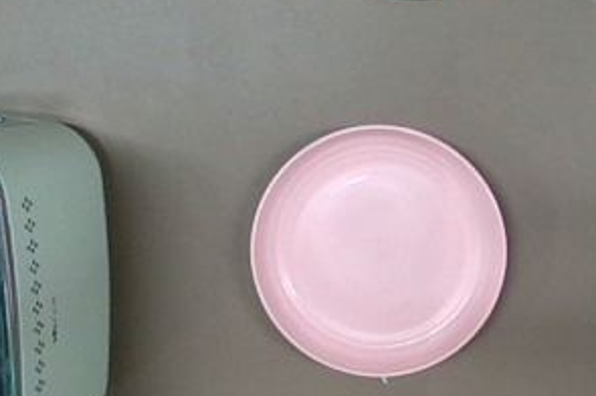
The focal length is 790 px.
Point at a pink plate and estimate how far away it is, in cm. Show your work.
Pixel: (380, 245)
Edges: (265, 194), (492, 308)
Span in pixels = sqrt((492 - 265)^2 + (308 - 194)^2) = 254 px
Physical span: about 20.0 cm
Depth = focal length * physical span / span in pixels = 790 * 20.0 / 254 = 62.2 cm
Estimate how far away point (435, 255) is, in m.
0.63
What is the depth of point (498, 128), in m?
0.61
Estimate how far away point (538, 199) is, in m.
0.62
